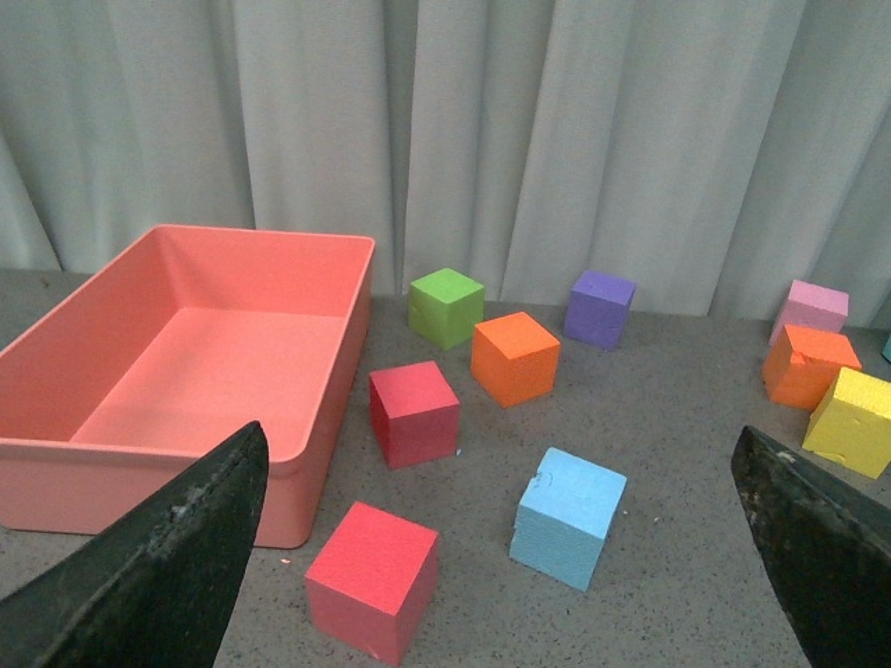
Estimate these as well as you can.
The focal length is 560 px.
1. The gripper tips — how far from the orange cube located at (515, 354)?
approx. 41.1 centimeters
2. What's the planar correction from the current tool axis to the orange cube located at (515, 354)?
right: 5.6 centimeters / down: 19.7 centimeters
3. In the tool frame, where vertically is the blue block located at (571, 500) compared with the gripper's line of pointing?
down: 20.9 centimeters
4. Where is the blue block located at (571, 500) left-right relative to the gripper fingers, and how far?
right: 7.5 centimeters
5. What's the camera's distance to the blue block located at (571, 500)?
approx. 37.0 centimeters
